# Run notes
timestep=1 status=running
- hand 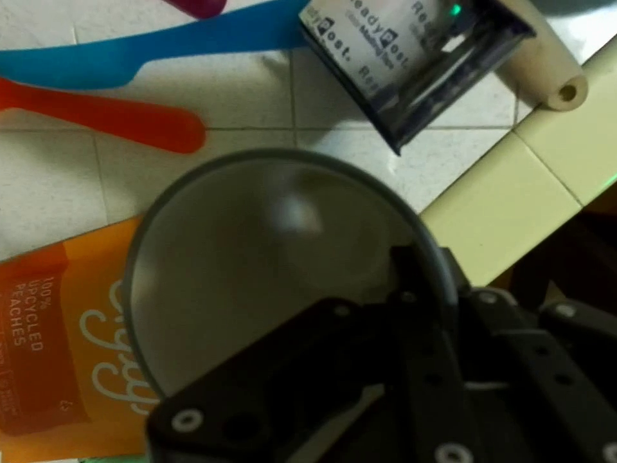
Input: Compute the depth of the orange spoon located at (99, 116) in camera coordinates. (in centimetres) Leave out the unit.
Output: 24.8
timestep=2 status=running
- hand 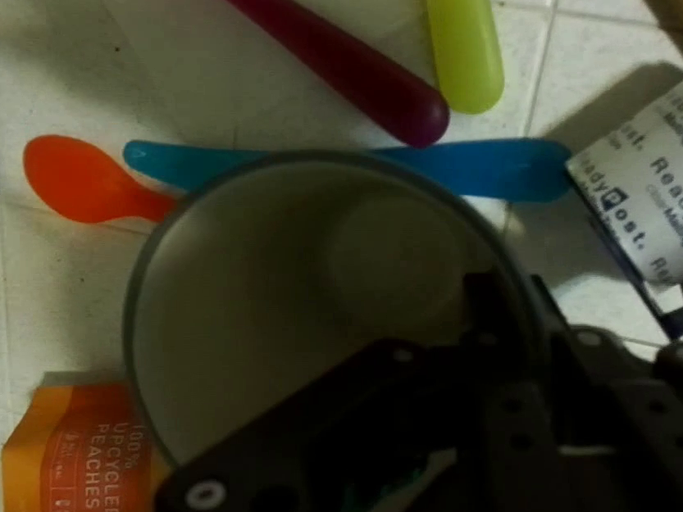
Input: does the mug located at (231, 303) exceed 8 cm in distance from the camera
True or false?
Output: true
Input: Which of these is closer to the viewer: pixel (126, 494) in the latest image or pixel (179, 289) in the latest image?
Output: pixel (179, 289) in the latest image
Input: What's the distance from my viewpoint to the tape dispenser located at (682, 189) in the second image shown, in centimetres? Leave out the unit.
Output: 15.6
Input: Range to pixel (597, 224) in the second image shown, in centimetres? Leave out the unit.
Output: 17.5
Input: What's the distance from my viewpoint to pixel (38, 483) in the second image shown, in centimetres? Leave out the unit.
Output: 25.2
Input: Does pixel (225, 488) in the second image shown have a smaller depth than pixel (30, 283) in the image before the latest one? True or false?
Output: true
